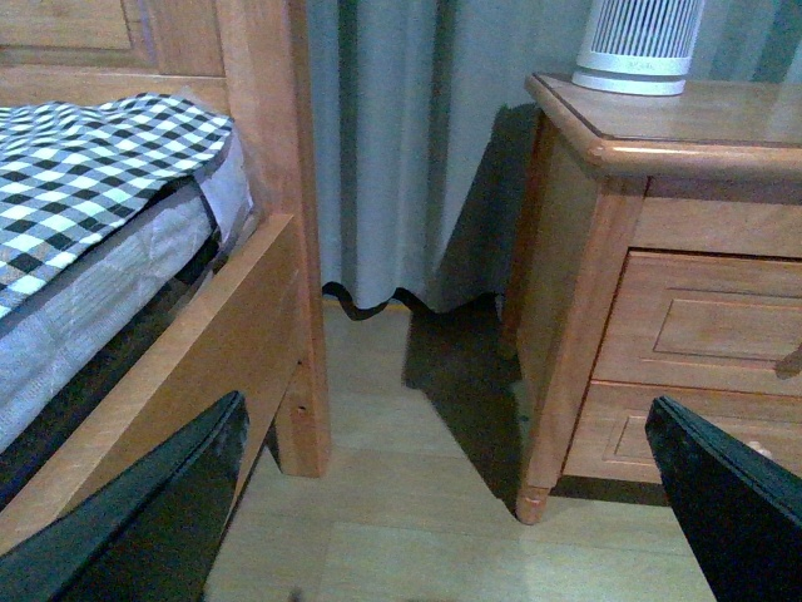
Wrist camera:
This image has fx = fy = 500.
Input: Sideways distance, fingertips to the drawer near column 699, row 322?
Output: Looks like 0.263 m to the right.
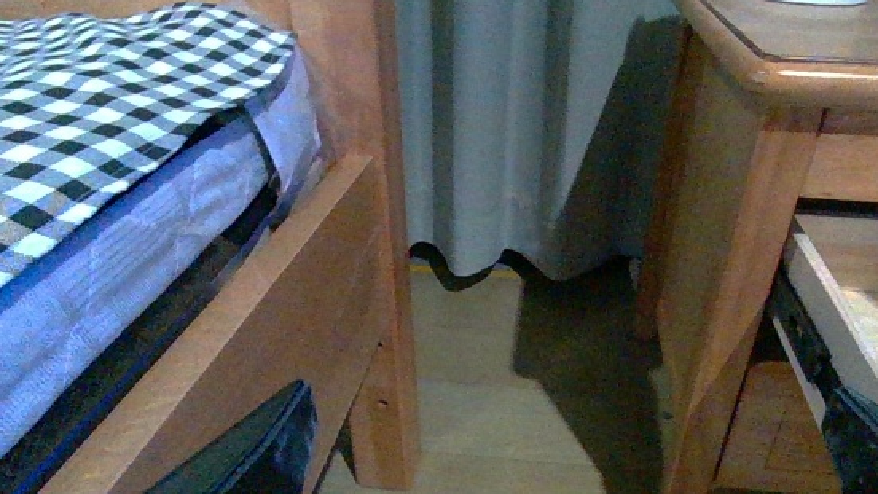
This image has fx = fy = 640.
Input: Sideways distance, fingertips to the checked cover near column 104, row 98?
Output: Looks like 0.188 m to the left.
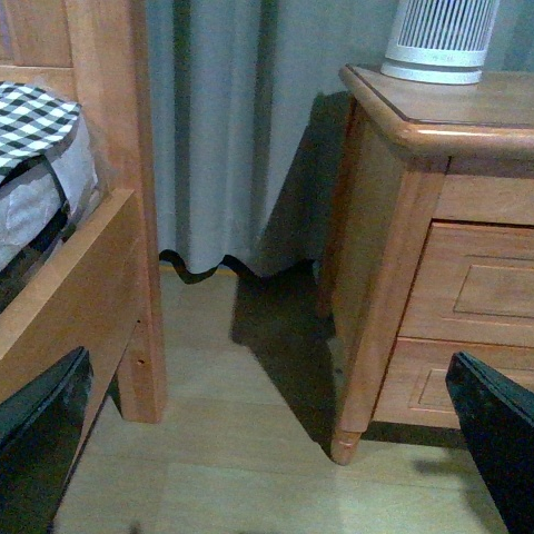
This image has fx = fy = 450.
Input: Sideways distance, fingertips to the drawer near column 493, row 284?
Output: Looks like 0.261 m to the right.
